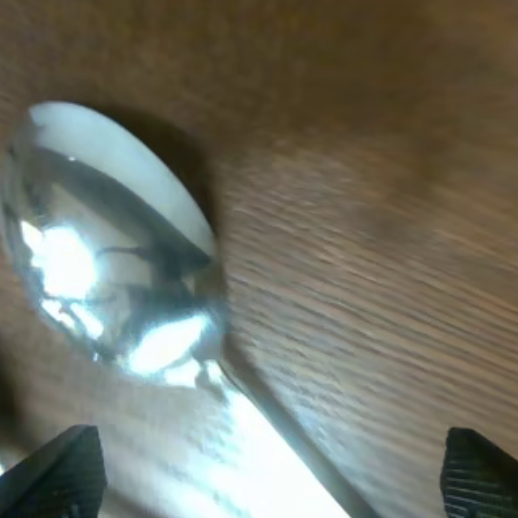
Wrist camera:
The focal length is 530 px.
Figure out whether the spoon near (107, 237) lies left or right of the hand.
left
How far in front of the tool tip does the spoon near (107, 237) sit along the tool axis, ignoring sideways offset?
about 2.4 cm
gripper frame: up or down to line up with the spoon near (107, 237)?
up
